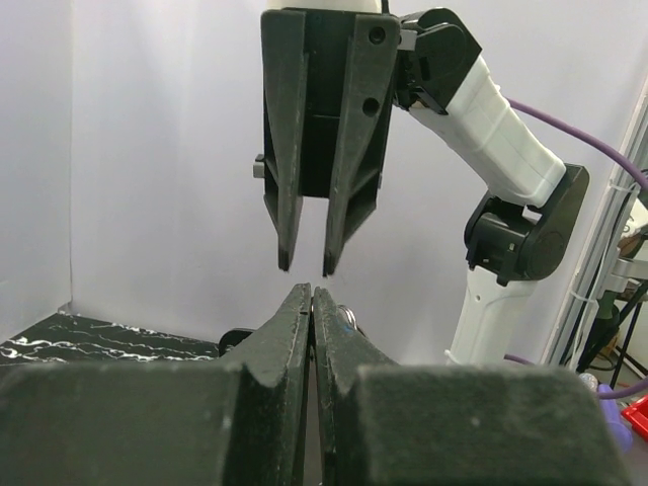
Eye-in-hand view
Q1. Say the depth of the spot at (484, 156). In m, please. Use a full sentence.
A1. The z-distance from the camera to the spot at (484, 156) is 0.366 m.

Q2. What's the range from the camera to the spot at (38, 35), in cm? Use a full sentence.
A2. Relative to the camera, the spot at (38, 35) sits at a depth of 66.8 cm.

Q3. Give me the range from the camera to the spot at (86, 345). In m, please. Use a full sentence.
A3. In this image, the depth of the spot at (86, 345) is roughly 0.753 m.

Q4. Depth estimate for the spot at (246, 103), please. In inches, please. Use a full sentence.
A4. The range from the camera to the spot at (246, 103) is 28.4 in.

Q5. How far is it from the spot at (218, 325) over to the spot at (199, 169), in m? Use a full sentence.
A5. distance from the spot at (218, 325) to the spot at (199, 169) is roughly 0.331 m

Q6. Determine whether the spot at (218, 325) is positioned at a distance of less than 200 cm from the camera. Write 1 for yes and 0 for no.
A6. 1

